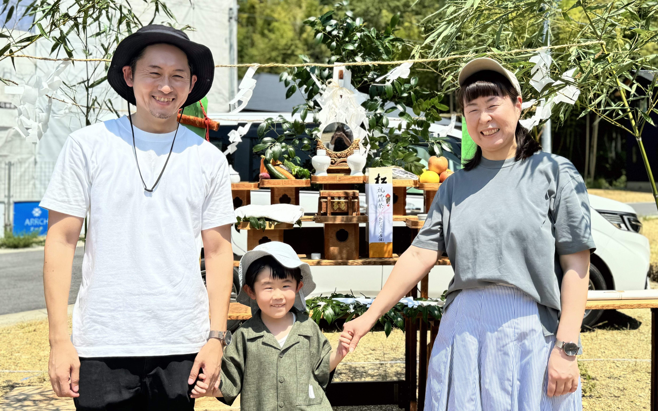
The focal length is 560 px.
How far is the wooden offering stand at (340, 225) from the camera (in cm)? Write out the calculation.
Edges: (340, 189), (340, 260)
Real size ~ 35.6 cm
Apparent size = 260 - 189 = 71 px
Depth = focal length * real size / apparent size = 560 * 35.6 / 71 = 280.8 cm
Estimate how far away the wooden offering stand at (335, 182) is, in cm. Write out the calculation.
Edges: (310, 181), (367, 181)
Real size ~ 28.6 cm
Apparent size = 367 - 310 = 57 px
Depth = focal length * real size / apparent size = 560 * 28.6 / 57 = 281.0 cm
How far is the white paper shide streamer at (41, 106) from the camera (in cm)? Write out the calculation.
Edges: (69, 61), (32, 142)
Real size ~ 38.3 cm
Apparent size = sqrt((69 - 32)**2 + (142 - 61)**2) = 89 px
Depth = focal length * real size / apparent size = 560 * 38.3 / 89 = 241.0 cm
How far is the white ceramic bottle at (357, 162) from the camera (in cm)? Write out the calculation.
Edges: (356, 149), (356, 175)
Real size ~ 13.8 cm
Apparent size = 175 - 149 = 26 px
Depth = focal length * real size / apparent size = 560 * 13.8 / 26 = 297.2 cm
